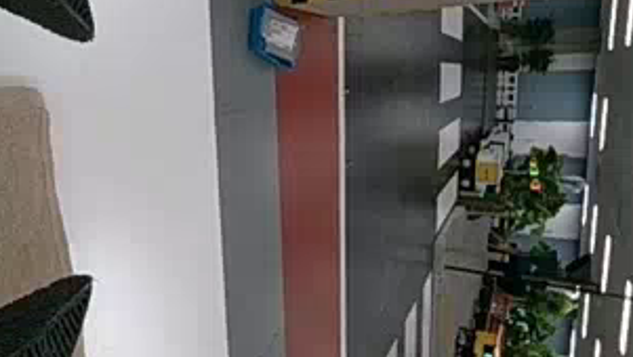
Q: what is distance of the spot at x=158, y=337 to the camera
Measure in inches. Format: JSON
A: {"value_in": 18.2}
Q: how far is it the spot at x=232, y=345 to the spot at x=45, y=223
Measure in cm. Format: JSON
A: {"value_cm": 187.2}
